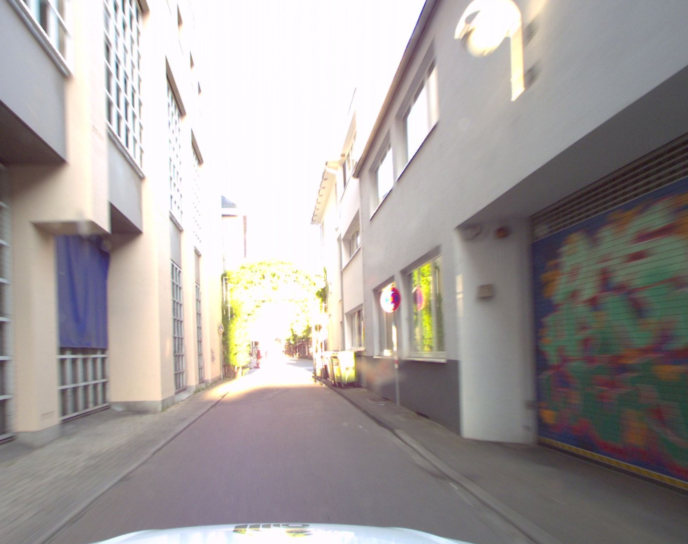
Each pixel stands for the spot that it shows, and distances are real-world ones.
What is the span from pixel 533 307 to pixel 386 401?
598cm

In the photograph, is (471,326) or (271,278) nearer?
(471,326)

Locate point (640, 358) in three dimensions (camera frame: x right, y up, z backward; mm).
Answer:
(3059, -940, -5420)

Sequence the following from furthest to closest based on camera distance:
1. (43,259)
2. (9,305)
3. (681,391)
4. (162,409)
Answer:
(162,409) → (43,259) → (9,305) → (681,391)

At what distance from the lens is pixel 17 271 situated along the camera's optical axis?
6863mm

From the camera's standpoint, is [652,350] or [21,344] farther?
[21,344]

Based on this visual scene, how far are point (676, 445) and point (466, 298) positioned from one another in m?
3.51

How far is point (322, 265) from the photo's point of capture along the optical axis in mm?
30122

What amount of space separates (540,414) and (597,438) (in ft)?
3.92

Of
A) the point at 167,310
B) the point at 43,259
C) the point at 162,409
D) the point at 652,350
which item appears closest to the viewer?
the point at 652,350

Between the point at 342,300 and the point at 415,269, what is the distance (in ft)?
35.5

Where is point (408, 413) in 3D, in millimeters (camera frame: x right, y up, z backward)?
(1372, -3040, -10187)

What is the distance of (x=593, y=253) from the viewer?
6.26m

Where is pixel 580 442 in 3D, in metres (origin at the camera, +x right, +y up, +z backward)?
(2.98, -2.18, -6.30)

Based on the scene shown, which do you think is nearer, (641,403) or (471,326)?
(641,403)

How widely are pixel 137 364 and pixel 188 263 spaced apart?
20.5 ft

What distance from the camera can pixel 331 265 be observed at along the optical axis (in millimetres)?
25600

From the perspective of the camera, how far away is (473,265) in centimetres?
795

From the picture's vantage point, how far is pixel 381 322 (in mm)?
14541

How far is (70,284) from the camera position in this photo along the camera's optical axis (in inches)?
351

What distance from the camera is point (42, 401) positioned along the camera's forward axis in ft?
22.1

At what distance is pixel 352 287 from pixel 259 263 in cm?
980

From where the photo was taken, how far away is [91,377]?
31.7 feet
